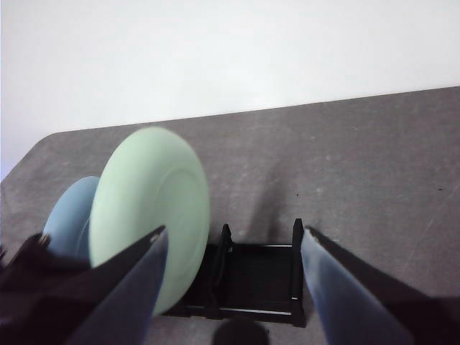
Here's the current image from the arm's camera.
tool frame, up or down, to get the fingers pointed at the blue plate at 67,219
You'd move down.
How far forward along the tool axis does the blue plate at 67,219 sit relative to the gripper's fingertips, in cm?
That'd be 26.0 centimetres.
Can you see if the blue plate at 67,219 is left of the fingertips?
yes
